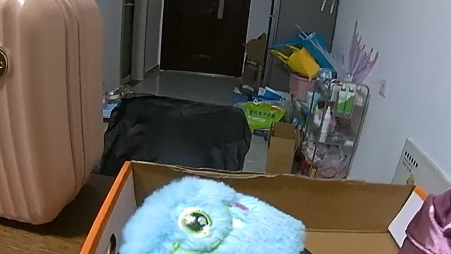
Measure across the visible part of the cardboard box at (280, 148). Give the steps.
True size ≈ 17.4 cm
Endpoints: (268, 147), (296, 150)
Apparent size = √((296 − 268)² + (150 − 147)²) = 28 px
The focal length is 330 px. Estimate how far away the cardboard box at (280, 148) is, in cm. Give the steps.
Distance from the camera = focal length × true size / apparent size = 330 × 17.4 / 28 = 205.1 cm
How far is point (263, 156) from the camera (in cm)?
219.0
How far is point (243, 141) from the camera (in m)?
1.051
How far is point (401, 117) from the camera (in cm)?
129.8
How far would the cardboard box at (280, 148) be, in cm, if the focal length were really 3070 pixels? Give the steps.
Distance from the camera = focal length × true size / apparent size = 3070 × 17.4 / 28 = 1907.8 cm
